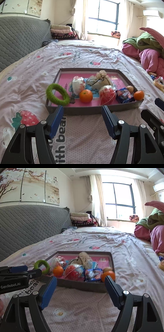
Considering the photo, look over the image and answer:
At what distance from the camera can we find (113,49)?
86.8 cm

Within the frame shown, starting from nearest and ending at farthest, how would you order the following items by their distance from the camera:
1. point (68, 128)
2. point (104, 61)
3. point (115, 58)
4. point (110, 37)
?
point (68, 128)
point (104, 61)
point (115, 58)
point (110, 37)

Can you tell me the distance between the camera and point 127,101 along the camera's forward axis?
202mm

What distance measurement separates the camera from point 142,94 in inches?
7.39

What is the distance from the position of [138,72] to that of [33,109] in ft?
1.993

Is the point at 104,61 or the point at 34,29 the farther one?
the point at 34,29

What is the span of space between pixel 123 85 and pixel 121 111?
143 millimetres

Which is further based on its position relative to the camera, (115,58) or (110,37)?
(110,37)

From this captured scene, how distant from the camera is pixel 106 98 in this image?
0.632ft

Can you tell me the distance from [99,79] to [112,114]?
0.183 metres

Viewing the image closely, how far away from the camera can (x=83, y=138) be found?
14.2 centimetres

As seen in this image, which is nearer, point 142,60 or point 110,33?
point 142,60

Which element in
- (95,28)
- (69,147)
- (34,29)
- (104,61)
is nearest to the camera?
(69,147)

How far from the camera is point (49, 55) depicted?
1.842ft

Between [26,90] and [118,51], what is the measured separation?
0.966m

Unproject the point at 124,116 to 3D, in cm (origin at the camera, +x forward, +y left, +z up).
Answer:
(18.4, -12.3, -9.8)

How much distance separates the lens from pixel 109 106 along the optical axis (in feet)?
0.595

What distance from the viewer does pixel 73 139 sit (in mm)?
138

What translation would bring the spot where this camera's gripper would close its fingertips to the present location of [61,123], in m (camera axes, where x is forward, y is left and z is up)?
(0.040, 0.054, -0.058)

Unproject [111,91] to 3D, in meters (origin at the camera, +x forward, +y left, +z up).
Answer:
(0.197, -0.079, -0.025)

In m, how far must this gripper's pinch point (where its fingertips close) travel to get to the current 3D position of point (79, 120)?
0.076

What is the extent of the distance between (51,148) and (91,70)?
0.343m

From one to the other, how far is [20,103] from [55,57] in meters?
0.426

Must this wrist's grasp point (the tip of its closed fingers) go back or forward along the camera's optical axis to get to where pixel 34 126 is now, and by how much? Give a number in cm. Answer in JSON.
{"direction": "back", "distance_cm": 6.4}

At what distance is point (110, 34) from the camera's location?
7.942ft

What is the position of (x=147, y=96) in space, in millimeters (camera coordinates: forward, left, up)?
(256, -297, -61)

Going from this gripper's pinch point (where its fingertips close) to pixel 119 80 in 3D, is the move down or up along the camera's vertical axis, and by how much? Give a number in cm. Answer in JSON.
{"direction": "up", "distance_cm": 4.9}
